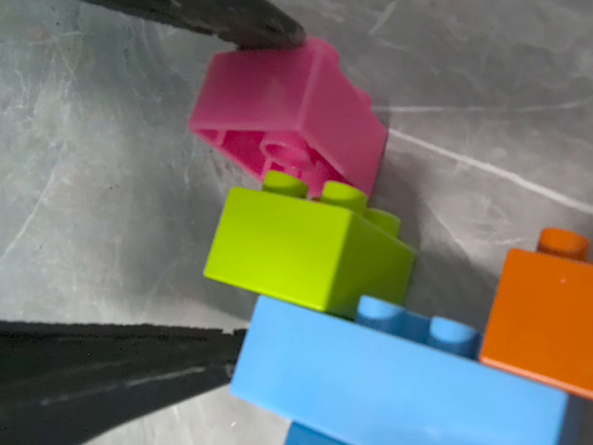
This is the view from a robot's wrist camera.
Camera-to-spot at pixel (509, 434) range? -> Roughly 6.3 cm from the viewpoint.
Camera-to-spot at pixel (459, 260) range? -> Roughly 11.1 cm from the viewpoint.
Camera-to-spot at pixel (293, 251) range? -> Roughly 9.8 cm from the viewpoint.
